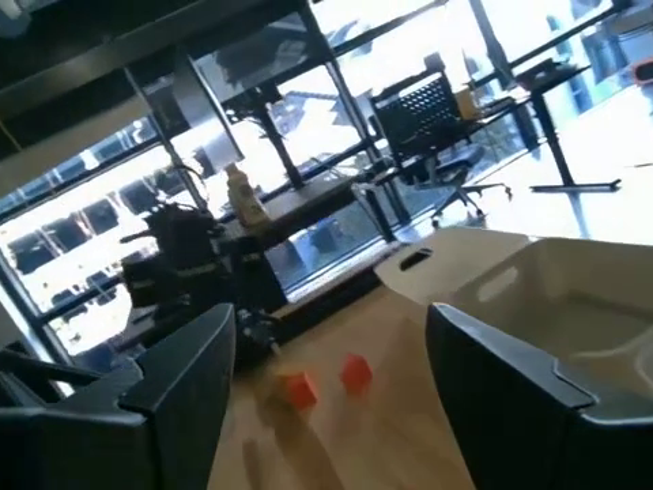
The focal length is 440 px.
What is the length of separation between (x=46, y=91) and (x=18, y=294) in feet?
4.889

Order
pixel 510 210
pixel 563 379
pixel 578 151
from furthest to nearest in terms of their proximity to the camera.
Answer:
1. pixel 578 151
2. pixel 510 210
3. pixel 563 379

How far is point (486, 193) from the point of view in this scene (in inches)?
143.82

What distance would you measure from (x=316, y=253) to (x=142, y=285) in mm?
2907

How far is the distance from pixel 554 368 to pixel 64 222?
3.668m

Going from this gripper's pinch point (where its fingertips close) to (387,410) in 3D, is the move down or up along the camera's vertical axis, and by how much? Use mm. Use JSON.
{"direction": "down", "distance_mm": 159}

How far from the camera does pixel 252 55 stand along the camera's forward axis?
332.4 cm

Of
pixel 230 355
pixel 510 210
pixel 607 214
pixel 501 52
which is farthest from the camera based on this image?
pixel 501 52

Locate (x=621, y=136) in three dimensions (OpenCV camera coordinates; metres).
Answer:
(2.302, -0.850, 3.626)

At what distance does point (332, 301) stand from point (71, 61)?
3161mm

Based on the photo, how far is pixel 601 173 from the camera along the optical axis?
3.145m

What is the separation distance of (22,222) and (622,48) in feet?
17.788

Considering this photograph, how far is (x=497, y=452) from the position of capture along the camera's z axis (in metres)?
0.079

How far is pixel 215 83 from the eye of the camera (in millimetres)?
3273

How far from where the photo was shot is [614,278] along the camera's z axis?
0.436 metres

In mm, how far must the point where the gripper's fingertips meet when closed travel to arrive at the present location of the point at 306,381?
479

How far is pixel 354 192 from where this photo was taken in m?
1.304

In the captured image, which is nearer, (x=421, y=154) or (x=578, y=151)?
(x=421, y=154)

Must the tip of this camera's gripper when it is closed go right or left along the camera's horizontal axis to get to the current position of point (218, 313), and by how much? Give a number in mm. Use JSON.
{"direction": "left", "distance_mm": 26}

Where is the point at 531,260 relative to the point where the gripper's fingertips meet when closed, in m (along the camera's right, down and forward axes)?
(0.219, -0.002, 0.387)

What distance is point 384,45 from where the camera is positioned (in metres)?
3.600

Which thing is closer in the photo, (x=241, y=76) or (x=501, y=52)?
(x=241, y=76)

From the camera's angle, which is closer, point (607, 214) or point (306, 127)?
point (607, 214)

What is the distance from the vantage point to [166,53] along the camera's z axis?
3.162 meters

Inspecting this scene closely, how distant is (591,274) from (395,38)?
3.600 m

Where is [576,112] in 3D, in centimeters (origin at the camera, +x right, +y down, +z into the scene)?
(232.4, -124.2, 429.5)

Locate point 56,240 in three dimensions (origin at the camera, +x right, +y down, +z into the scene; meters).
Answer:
(-2.025, -0.036, 3.146)
